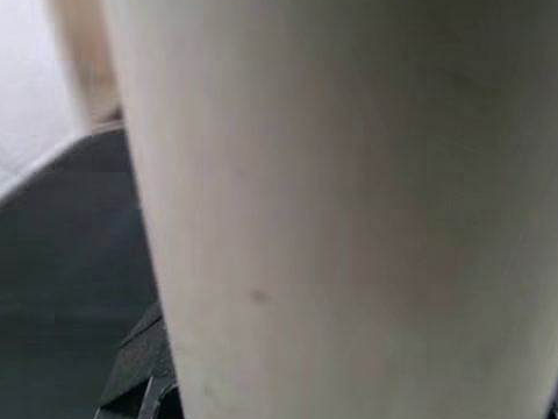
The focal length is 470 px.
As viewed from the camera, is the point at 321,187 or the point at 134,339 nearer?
the point at 321,187

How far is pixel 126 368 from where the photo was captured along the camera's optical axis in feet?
0.220

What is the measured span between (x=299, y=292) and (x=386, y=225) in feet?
0.043

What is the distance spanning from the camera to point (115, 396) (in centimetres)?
6.3

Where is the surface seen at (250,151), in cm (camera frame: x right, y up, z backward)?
(-0.3, 0.6, -4.8)

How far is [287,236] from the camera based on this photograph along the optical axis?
2.02 inches

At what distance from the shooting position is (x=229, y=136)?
48 mm

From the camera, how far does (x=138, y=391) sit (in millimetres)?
63

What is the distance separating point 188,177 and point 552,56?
38 mm

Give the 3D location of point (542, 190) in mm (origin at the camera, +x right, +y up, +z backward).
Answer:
(27, 2, -47)

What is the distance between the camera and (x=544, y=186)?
47 millimetres

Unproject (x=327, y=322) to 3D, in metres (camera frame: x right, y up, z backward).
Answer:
(0.006, -0.013, -0.055)

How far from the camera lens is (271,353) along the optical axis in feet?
0.190

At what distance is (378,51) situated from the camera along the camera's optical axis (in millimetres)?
41

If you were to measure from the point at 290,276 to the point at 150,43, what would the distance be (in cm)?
2.9

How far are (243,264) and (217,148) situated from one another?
1.4cm

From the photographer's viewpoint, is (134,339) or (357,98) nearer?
(357,98)

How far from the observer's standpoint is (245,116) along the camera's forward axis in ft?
0.153

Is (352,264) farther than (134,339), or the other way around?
(134,339)

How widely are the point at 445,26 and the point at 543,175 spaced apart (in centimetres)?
1.9
